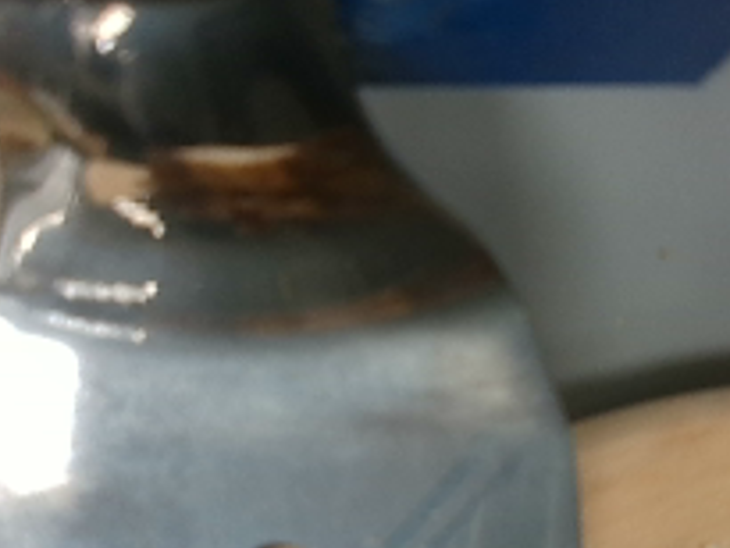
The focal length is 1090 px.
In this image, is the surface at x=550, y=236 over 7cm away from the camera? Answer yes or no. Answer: Yes.
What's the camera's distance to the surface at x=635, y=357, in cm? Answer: Approximately 13.6cm.
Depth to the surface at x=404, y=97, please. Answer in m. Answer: 0.124m from the camera.
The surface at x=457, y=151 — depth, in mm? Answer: I'd say 127mm.
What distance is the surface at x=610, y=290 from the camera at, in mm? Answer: Approximately 133mm.
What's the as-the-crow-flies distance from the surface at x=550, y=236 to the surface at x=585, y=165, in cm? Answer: It's about 0.9cm.
